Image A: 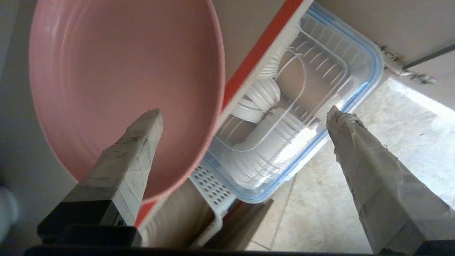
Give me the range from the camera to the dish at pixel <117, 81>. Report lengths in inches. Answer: about 8.2 inches
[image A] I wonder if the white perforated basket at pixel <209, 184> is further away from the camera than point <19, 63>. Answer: yep
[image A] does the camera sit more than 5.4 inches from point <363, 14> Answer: yep
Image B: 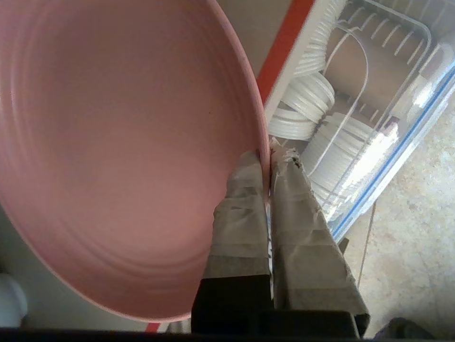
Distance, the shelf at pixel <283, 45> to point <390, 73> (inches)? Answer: about 8.6 inches
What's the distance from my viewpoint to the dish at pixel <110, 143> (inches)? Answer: about 7.0 inches
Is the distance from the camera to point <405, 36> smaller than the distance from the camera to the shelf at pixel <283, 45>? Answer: nope
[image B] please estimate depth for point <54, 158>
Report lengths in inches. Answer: about 7.3 inches
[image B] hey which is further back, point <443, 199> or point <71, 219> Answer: point <443, 199>
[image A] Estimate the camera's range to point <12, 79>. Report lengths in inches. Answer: about 11.0 inches
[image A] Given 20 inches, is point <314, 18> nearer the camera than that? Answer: yep
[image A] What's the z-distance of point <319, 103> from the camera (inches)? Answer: about 13.0 inches
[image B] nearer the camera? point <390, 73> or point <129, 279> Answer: point <129, 279>
